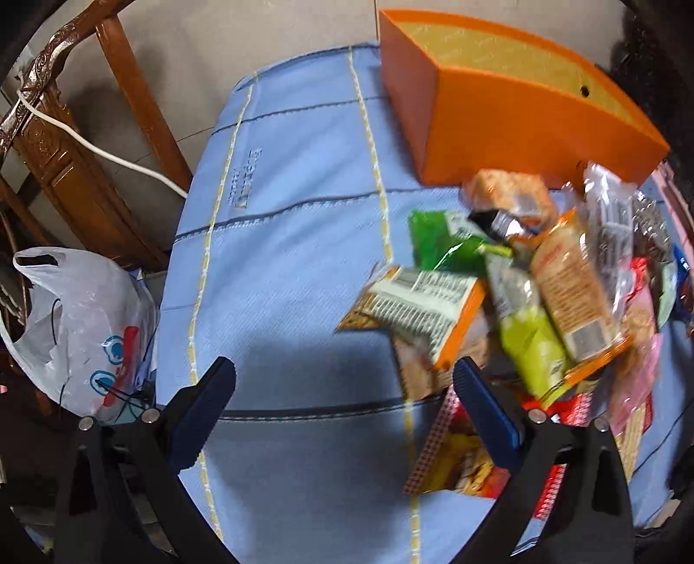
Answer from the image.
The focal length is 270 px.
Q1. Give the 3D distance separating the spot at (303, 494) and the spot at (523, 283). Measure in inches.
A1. 7.9 inches

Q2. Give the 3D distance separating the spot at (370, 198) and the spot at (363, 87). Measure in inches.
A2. 7.9 inches

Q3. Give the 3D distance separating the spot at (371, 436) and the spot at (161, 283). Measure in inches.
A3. 21.9 inches

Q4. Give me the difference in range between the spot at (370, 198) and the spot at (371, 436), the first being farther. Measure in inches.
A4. 2.4 inches

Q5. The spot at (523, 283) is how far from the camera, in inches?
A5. 5.0 inches

